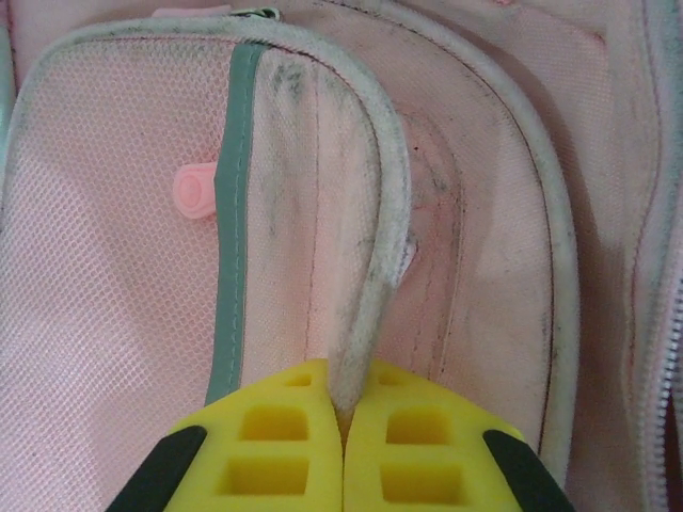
<question>distance camera point 333,24
In cm, please.</question>
<answer>11.3cm</answer>
<question>For this image, is point 549,237 less than 4cm away from the camera? Yes or no?</question>
<answer>no</answer>
<question>How far is point 302,171 from me, looking through this camera in cm?</question>
<answer>9.9cm</answer>
<question>Find the depth of point 306,346. In cm, please.</question>
<answer>10.6cm</answer>
<question>Which is the more distant of point 115,336 and point 403,435?</question>
<answer>point 115,336</answer>
<question>Tell me the distance from the camera to point 156,147. In cm, please.</question>
<answer>11.0cm</answer>
<question>Distance from point 115,336 to point 403,435 in cm?</question>
<answer>8.6cm</answer>
